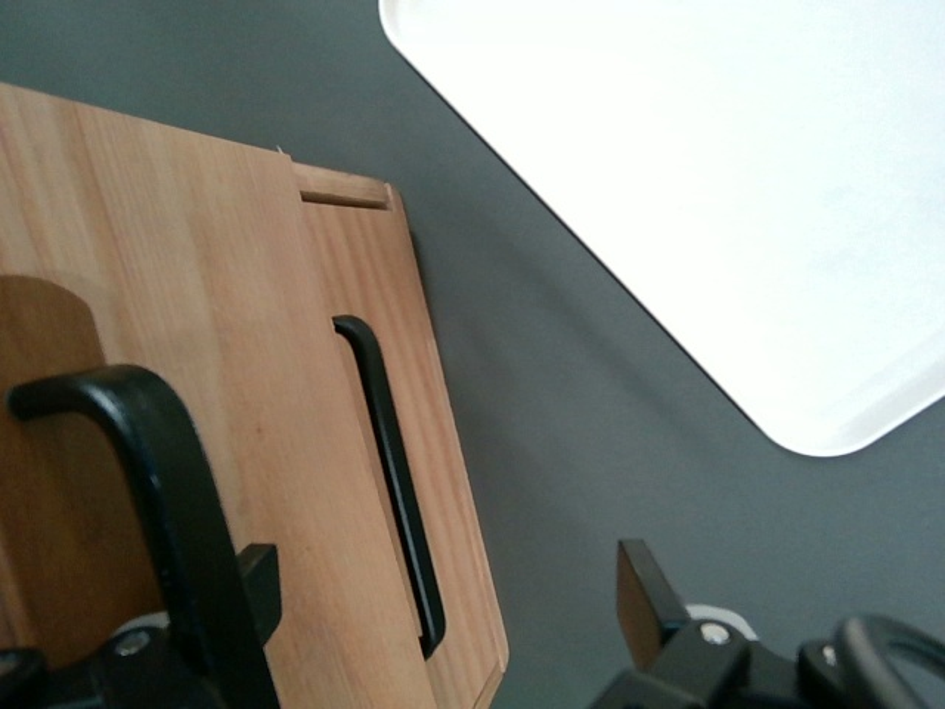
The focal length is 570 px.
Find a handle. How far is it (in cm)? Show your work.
Pixel: (352, 328)
Opposite edges: (352, 317), (439, 642)
Apparent span = √((439 − 352)² + (642 − 317)²) = 336 px
Physical span ≈ 16.2 cm
Depth = focal length × physical span ÷ apparent span = 570 × 16.2 ÷ 336 = 27.5 cm
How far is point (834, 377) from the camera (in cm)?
29.7
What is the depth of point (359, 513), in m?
0.215
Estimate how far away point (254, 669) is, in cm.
10.9
